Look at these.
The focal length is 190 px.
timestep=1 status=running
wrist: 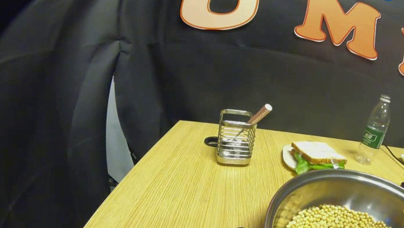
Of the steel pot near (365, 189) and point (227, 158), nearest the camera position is the steel pot near (365, 189).
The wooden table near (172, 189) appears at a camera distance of 27.2 cm.
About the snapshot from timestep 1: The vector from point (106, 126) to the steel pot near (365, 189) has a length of 78.4 cm.
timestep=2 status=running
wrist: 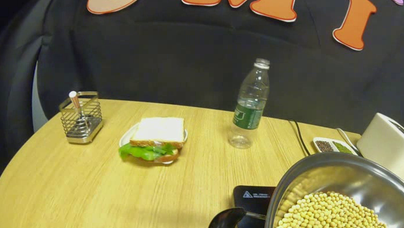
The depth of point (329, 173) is 19.8 cm.
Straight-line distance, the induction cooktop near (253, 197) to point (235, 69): 43.6 cm.
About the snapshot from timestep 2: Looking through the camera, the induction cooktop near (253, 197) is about 21.4 cm away.
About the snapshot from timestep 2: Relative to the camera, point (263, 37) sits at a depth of 48.1 cm.
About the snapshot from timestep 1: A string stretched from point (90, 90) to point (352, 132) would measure 95.3 cm.
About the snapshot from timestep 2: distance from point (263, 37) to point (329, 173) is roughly 44.7 cm
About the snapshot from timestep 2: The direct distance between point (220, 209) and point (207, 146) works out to 17.8 cm.
